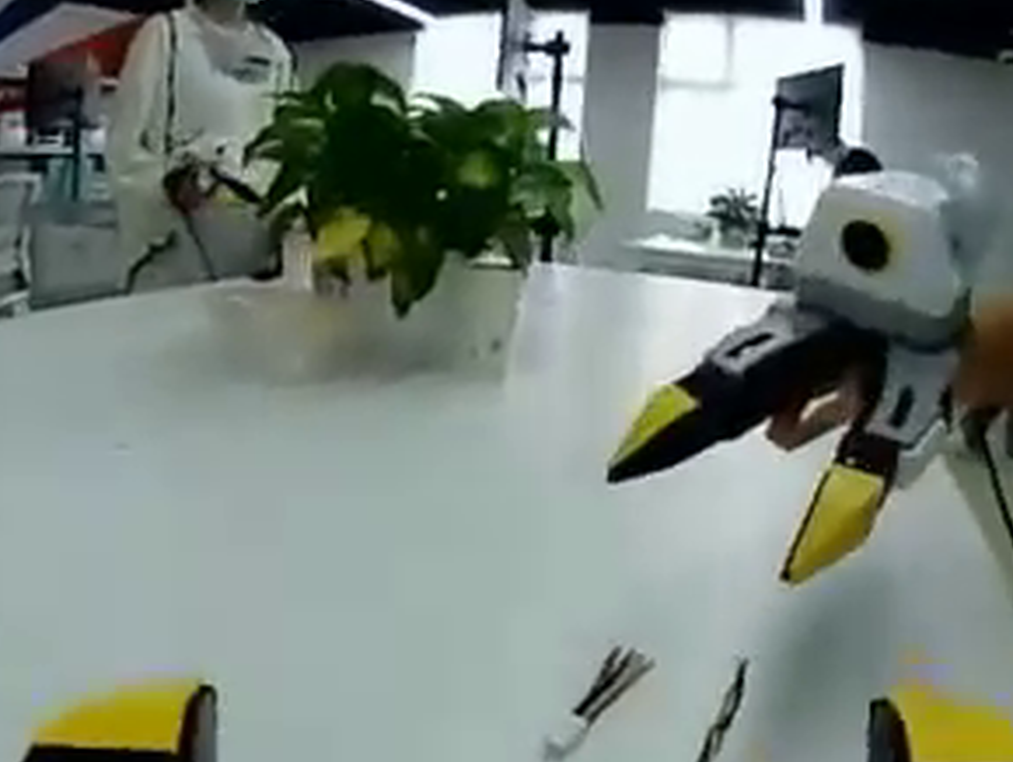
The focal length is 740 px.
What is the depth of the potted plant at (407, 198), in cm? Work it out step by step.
Actual span ≈ 24.6 cm
Endpoints: (339, 304), (468, 105)
Span in pixels = √((468 - 339)² + (304 - 105)²) = 237 px
Distance from the camera = focal length · actual span / span in pixels = 740 · 24.6 / 237 = 76.8 cm
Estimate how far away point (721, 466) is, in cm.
55.8
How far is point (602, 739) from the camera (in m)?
0.250
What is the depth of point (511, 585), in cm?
36.0
